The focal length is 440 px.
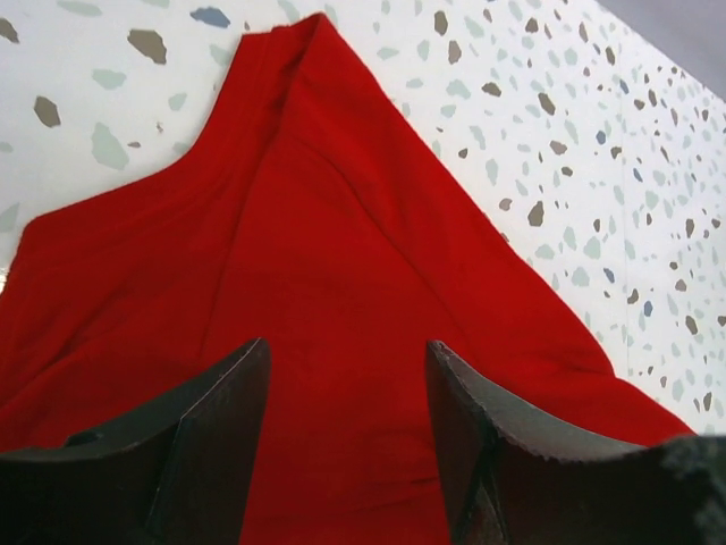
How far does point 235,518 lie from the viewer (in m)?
0.109

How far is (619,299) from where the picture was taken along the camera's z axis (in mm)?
366

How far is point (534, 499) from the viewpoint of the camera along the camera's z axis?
2.16 inches

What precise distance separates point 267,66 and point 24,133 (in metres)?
0.118

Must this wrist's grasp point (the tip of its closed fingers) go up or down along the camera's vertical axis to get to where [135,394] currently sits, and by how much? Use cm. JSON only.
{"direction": "down", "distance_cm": 2.3}

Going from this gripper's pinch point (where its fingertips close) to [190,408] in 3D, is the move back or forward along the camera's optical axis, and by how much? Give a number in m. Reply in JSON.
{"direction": "back", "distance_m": 0.061}

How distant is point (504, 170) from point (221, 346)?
0.233 m

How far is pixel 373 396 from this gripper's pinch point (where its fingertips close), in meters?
0.087

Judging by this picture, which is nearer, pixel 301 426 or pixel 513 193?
pixel 301 426

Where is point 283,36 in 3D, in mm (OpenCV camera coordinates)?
(-49, -135, 247)

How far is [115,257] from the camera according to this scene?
0.611 ft

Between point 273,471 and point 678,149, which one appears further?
point 678,149

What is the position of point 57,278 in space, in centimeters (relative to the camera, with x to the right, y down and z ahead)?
(-12.5, 0.1, 17.4)

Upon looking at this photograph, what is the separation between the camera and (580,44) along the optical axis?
402mm

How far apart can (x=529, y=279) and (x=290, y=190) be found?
17.4 centimetres

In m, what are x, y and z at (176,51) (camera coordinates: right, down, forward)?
(-0.097, -0.113, 0.220)

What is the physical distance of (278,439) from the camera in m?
0.199

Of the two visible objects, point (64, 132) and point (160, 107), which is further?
point (160, 107)

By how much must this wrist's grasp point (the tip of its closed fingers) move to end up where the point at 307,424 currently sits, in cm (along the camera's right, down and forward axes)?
(-2.1, 4.5, 5.9)

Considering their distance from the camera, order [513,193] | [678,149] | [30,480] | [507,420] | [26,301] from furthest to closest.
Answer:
[678,149] > [513,193] > [26,301] > [507,420] > [30,480]

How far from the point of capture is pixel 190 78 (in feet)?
0.724

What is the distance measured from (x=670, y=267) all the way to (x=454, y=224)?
0.270 meters

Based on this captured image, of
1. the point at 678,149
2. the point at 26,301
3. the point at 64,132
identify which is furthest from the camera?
the point at 678,149

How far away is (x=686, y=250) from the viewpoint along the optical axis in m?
0.433

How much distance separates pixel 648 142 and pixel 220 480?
0.489 m

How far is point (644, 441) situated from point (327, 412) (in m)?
0.254

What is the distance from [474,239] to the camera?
0.286m
